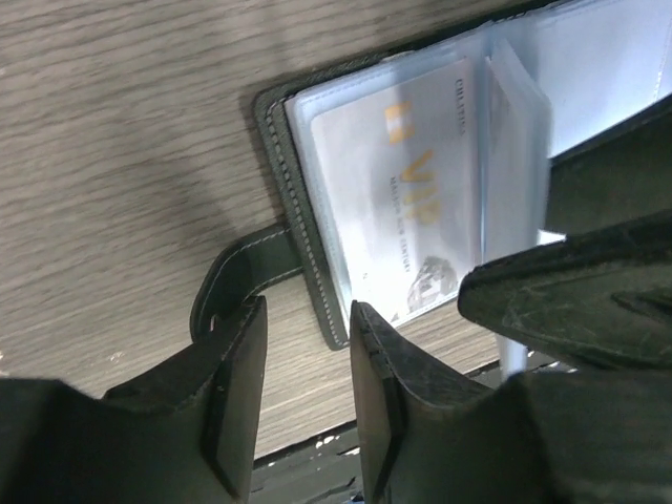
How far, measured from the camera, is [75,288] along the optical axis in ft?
0.44

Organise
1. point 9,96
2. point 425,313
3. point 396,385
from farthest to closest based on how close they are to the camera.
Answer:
point 425,313, point 9,96, point 396,385

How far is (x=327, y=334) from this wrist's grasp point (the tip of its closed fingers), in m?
0.03

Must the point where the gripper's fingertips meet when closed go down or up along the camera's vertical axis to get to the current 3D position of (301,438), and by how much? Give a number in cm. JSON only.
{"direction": "down", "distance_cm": 6.7}

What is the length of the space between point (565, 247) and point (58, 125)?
12.3 cm

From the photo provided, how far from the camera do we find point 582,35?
14.2 centimetres

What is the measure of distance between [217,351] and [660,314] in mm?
88

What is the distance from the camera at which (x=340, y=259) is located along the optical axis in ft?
0.50

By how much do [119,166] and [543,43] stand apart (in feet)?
0.43

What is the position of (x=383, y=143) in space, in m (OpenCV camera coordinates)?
(0.014, -0.033, 0.137)

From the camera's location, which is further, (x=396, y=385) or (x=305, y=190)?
(x=305, y=190)

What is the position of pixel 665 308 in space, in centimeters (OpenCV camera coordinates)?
(6.2, 1.1, 8.8)

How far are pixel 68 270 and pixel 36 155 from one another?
3.5cm

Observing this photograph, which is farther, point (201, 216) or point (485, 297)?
point (201, 216)

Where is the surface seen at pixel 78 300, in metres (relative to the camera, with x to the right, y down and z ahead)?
(-0.080, 0.015, 0.136)

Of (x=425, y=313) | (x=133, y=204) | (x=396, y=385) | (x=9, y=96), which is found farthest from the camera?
(x=425, y=313)

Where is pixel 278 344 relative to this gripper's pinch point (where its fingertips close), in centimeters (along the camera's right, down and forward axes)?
(-1.2, 1.7, 2.6)

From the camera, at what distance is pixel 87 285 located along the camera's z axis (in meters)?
0.14

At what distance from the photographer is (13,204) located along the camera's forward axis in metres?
0.12

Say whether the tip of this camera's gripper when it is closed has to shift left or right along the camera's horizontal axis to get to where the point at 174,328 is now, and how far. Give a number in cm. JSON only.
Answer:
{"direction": "left", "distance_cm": 4.5}

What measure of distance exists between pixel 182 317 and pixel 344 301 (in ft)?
0.19

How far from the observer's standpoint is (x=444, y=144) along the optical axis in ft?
0.48

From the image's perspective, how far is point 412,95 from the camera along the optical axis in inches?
5.28

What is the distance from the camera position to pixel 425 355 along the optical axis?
0.10m

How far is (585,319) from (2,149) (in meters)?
0.14

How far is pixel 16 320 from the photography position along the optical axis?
0.435 ft

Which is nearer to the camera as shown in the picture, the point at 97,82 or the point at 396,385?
the point at 396,385
